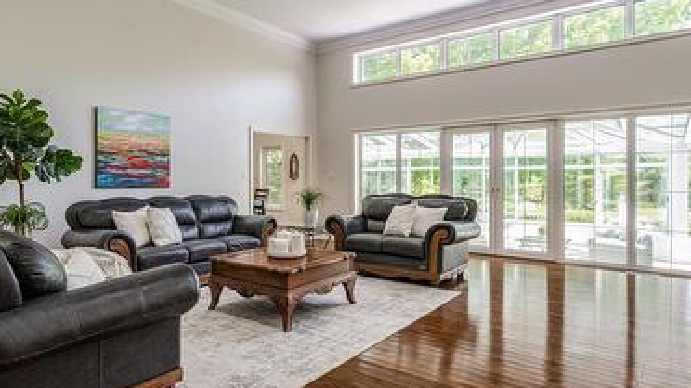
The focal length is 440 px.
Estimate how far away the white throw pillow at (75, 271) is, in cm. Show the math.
Opposite edges: (53, 249), (105, 280)
Physical size ≈ 32.4 cm
Size in pixels = √((105 − 53)² + (280 − 249)²) = 61 px
Distance from the camera = focal length × physical size / size in pixels = 440 × 32.4 / 61 = 233.7 cm
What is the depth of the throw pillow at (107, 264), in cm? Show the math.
Opposite edges: (81, 248), (132, 272)
Physical size ≈ 34.3 cm
Size in pixels = √((132 − 81)² + (272 − 248)²) = 56 px
Distance from the camera = focal length × physical size / size in pixels = 440 × 34.3 / 56 = 269.5 cm
